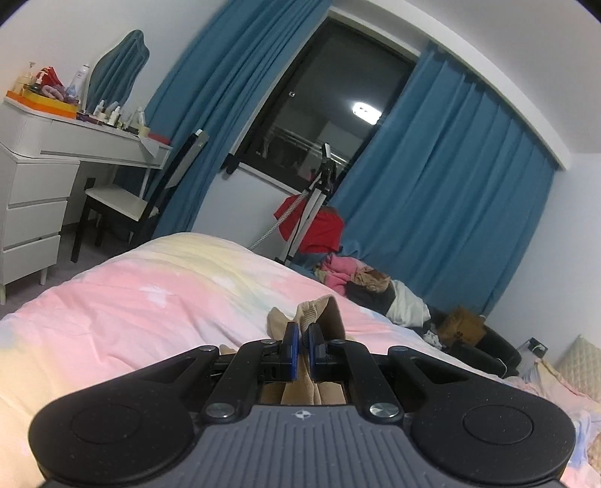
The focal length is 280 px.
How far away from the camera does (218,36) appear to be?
1.433m

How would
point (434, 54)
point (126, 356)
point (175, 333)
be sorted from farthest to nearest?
1. point (434, 54)
2. point (175, 333)
3. point (126, 356)

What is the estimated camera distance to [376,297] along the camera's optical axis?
57.69 inches

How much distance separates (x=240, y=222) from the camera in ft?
6.016

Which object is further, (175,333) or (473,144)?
(473,144)

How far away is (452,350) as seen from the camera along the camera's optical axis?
1334 mm

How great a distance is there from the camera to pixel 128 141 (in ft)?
3.552

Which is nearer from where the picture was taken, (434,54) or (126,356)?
(126,356)

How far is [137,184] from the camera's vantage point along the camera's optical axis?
5.217ft

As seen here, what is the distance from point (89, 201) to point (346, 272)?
1.504m

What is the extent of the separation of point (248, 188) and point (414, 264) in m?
1.270

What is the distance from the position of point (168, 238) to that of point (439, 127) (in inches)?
72.19

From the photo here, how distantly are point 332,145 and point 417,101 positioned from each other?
0.703 metres

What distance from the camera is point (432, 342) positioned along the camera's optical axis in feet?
5.116

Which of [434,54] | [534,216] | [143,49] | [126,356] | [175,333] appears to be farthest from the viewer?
[534,216]

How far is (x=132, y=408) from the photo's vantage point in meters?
0.053

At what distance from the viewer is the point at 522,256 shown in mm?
1816

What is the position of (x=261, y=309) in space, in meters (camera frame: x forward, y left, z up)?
(0.542, 0.082, -0.093)

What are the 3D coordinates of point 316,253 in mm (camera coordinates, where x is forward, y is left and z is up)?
(1641, -75, 46)

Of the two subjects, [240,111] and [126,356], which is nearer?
[126,356]

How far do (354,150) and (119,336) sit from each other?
1927 millimetres

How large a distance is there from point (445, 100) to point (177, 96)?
188.6 cm

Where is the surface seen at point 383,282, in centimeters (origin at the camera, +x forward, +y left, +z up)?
(149.2, -43.7, -11.1)
